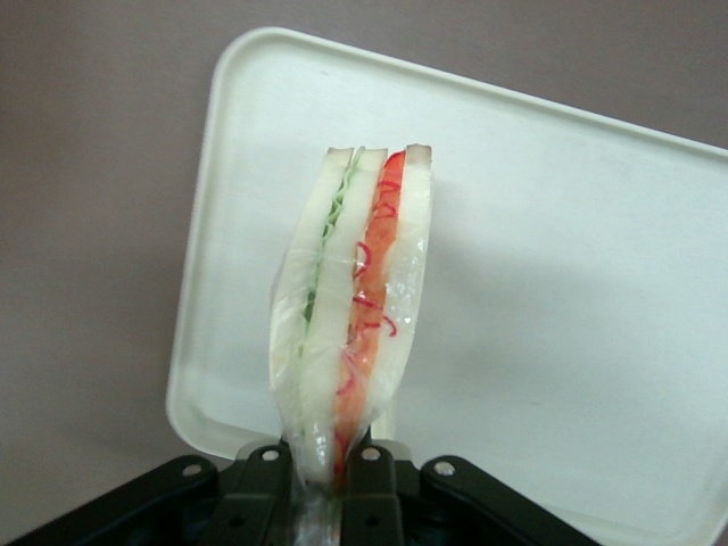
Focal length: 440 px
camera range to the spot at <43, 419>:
31.4 centimeters
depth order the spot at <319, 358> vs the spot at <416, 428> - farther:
The spot at <416, 428>
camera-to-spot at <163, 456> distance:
31.6 centimeters
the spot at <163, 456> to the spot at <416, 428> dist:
18.4 centimeters
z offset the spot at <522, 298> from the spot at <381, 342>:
12.9 centimeters
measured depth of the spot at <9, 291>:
28.8 centimeters
